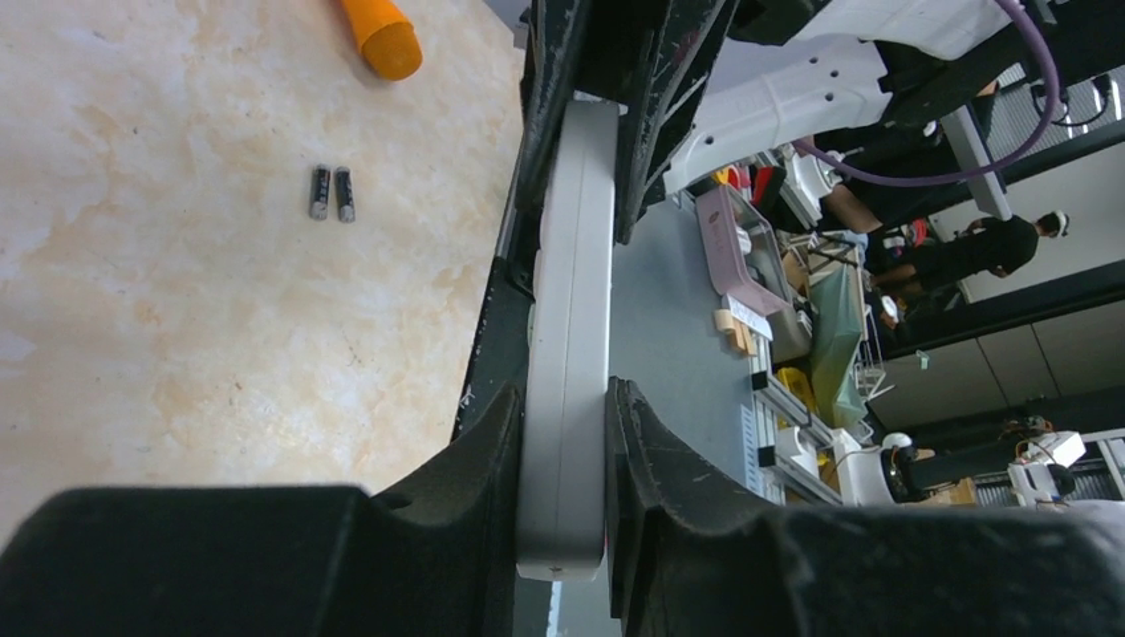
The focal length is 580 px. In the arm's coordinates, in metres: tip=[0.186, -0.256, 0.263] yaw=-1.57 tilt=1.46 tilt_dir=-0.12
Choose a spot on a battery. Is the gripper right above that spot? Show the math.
Battery: at (345, 202)
Where the gripper would land: (227, 524)
Gap right in the image ≈ 0.012 m
Gap up in the image ≈ 0.225 m
Image right, in the arm's axes = (cos(yaw), sin(yaw)) = (cos(-1.57), sin(-1.57)) = (0.001, -1.000)
Image up, in the arm's axes = (-sin(yaw), cos(yaw)) = (1.000, 0.001)
Move = gap right * image right + gap up * image up = 0.012 * (0.001, -1.000) + 0.225 * (1.000, 0.001) = (0.225, -0.012) m
Target = tip + move = (0.186, -0.256) + (0.225, -0.012) = (0.411, -0.268) m
Length of the move = sqrt(0.225^2 + (-0.012)^2) = 0.225 m
Lined up (within 0.02 m)? 0.225 >= 0.02, so no
